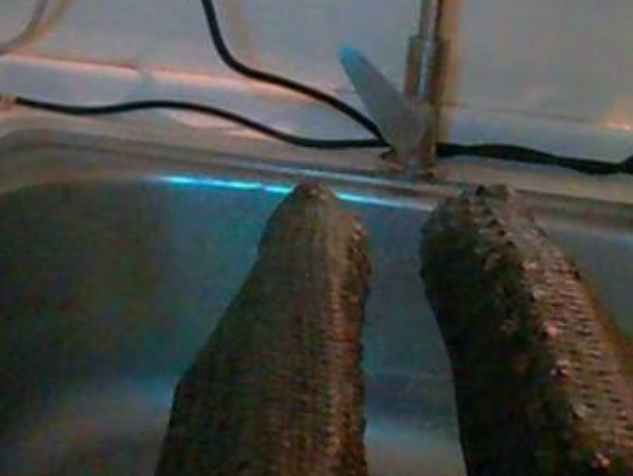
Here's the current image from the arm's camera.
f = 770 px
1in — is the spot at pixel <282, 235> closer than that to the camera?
nope
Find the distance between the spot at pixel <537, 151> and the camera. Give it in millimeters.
518mm.
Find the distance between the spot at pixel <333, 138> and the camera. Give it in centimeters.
Roughly 53cm.
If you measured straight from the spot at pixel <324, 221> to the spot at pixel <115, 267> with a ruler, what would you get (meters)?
Just about 0.41m.
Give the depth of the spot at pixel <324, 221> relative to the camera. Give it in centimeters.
That's 9cm.
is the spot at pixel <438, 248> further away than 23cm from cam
nope
